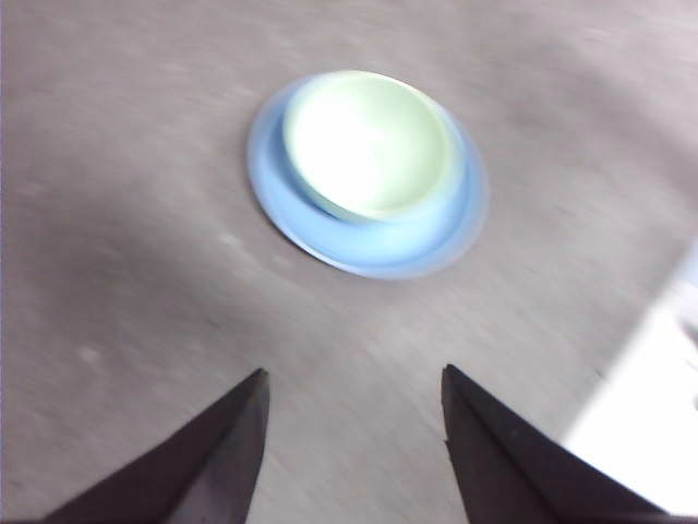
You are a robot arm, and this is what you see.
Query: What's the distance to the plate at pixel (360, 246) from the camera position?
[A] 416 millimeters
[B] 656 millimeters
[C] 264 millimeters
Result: A
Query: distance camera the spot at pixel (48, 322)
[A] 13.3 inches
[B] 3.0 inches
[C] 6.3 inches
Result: A
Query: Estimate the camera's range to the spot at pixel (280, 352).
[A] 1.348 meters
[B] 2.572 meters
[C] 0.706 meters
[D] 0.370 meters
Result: D
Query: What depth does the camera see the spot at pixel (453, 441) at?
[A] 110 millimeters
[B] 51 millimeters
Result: A
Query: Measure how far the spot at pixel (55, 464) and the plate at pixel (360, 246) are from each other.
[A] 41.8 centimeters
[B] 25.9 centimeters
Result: B
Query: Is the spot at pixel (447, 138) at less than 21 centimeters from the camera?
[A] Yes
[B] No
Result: B
